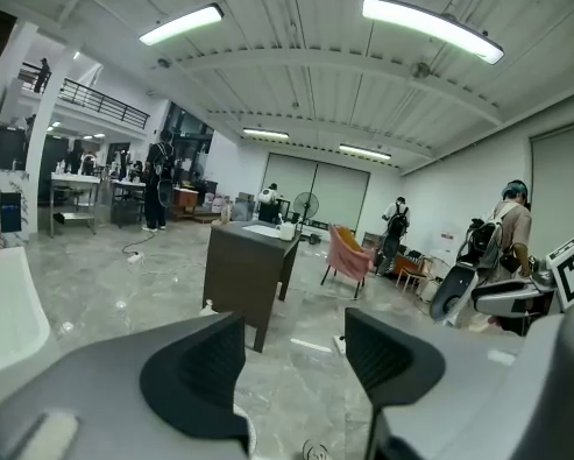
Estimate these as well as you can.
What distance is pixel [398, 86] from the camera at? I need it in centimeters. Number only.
170.5

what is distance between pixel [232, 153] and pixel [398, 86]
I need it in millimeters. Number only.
4560

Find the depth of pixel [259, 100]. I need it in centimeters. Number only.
303.3

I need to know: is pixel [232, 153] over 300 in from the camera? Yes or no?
no

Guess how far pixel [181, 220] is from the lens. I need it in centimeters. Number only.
405.8

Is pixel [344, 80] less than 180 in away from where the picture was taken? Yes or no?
yes

